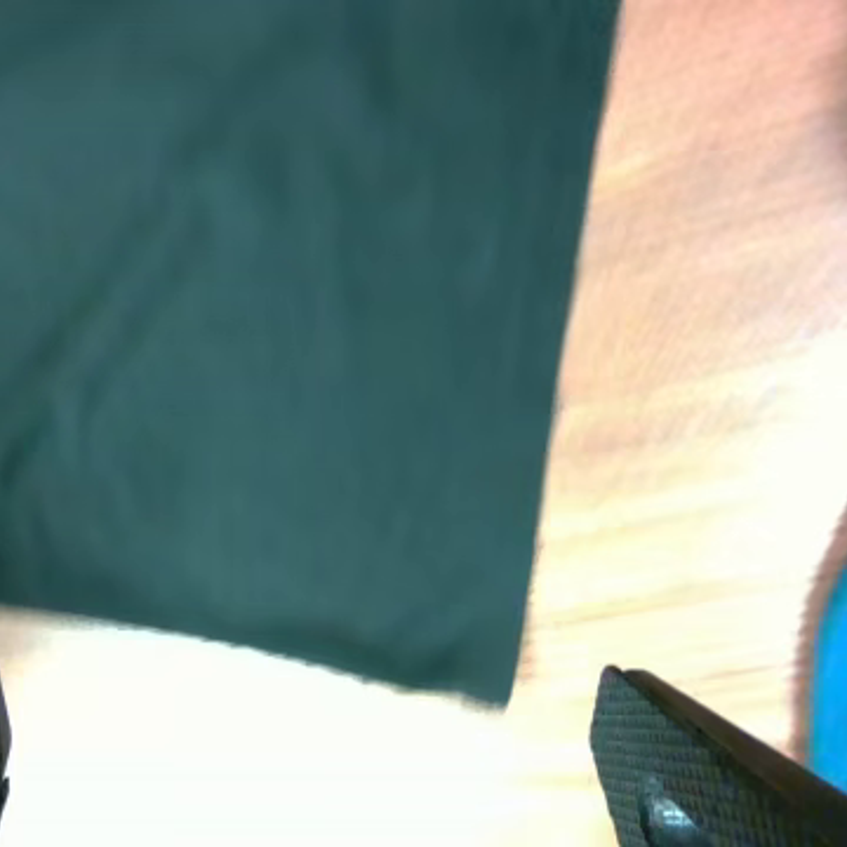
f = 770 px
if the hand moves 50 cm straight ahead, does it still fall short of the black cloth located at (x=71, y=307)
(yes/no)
No

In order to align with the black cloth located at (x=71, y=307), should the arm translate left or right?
Left

